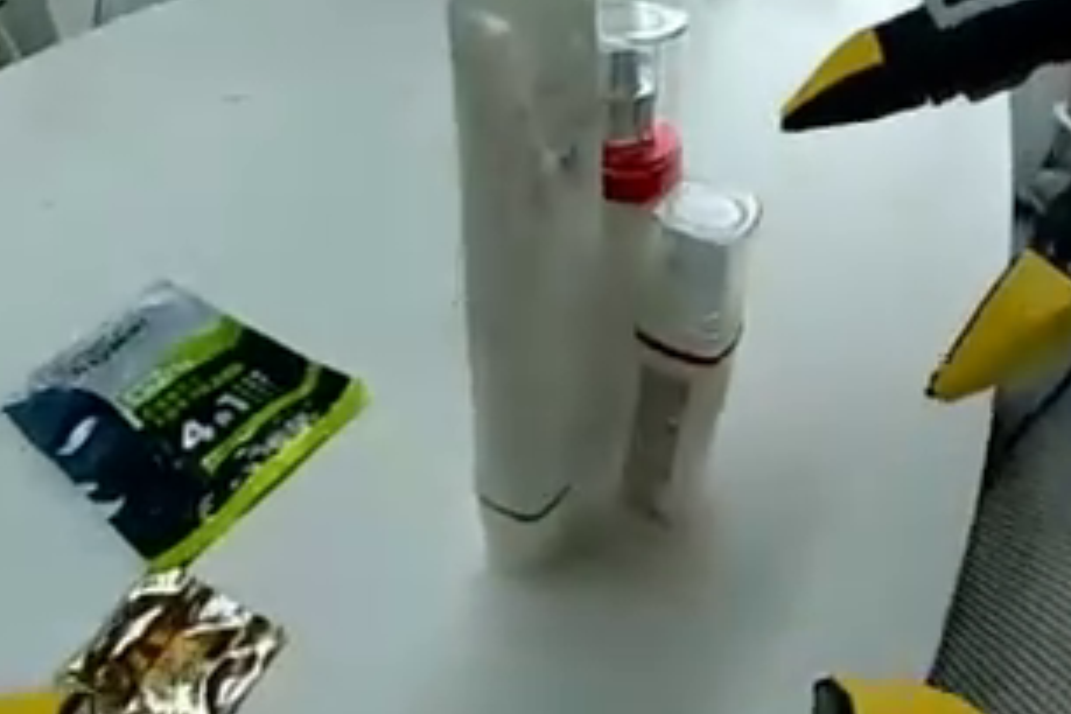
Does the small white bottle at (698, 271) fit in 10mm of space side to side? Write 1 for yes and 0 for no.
0
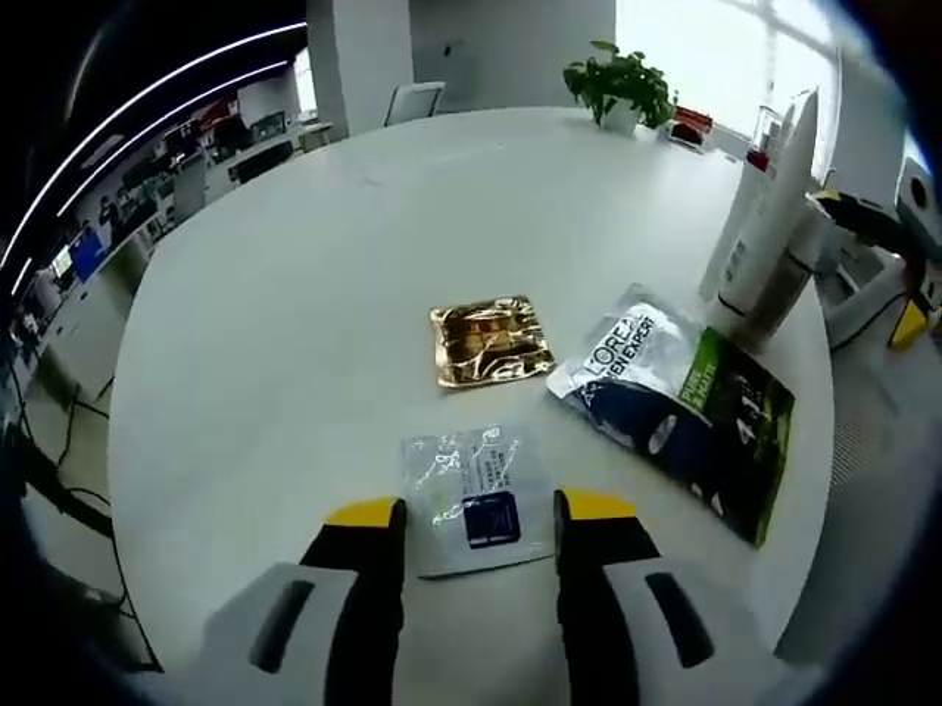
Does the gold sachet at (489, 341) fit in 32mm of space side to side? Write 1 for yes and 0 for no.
0
